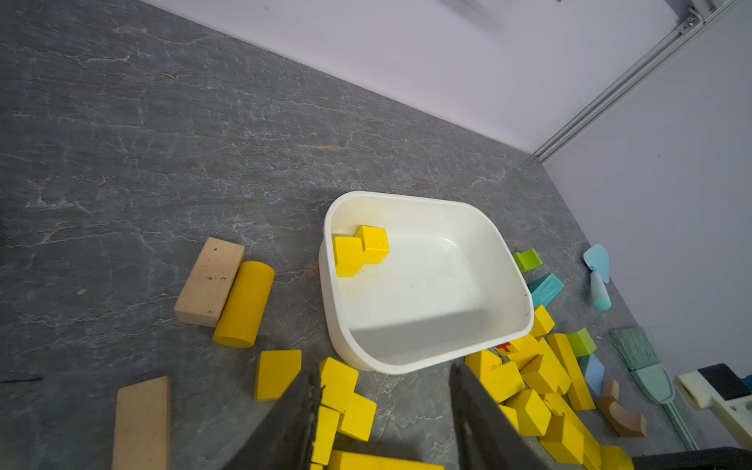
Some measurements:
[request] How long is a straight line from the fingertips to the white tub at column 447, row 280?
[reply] approx. 27.6cm
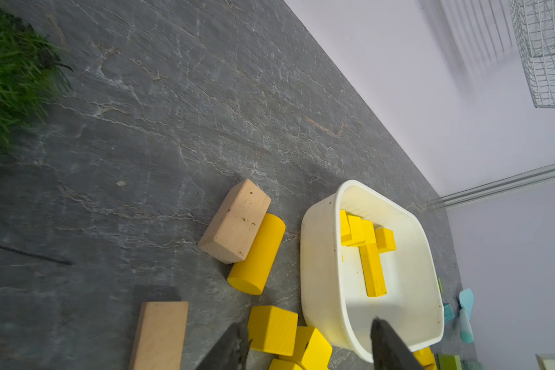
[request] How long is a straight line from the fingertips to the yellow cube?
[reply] approx. 9.3cm
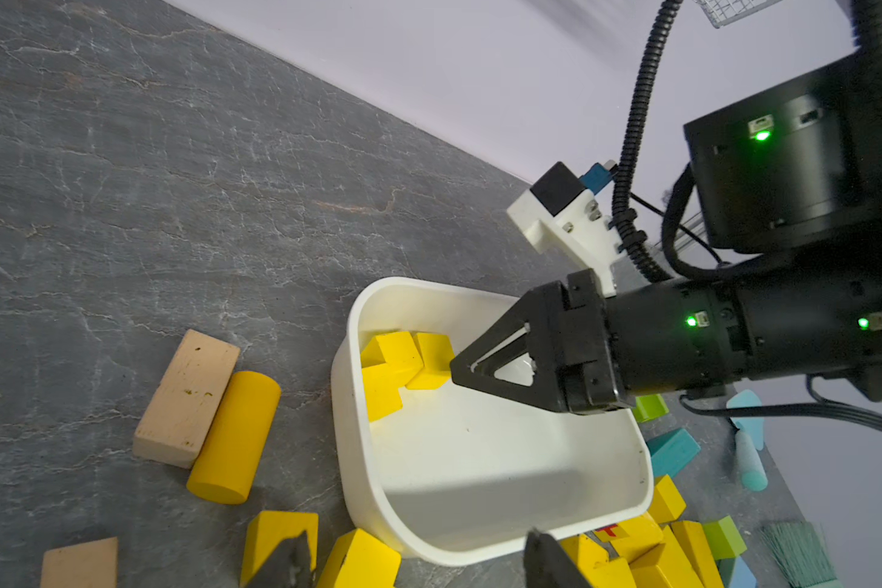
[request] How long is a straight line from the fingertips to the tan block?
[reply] approx. 15.8cm
